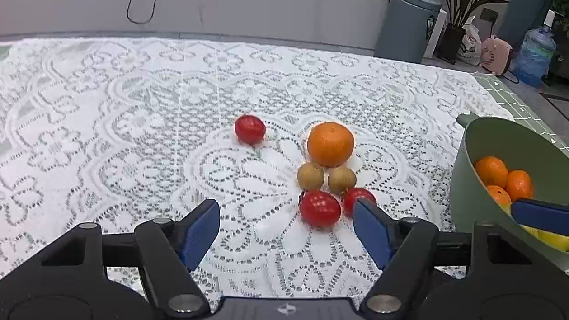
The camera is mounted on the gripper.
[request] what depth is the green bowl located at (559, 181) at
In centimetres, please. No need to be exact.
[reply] It's roughly 30 cm from the lens.
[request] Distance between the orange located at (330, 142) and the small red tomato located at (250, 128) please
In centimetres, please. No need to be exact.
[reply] Close to 8 cm.
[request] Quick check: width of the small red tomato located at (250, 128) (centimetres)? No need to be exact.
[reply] About 3 cm, judging by the image.
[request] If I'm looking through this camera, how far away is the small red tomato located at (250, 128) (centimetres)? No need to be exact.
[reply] Around 34 cm.
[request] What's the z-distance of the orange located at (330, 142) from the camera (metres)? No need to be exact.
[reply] About 0.33 m.
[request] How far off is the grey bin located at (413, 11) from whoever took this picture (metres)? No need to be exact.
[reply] Estimated at 1.42 m.
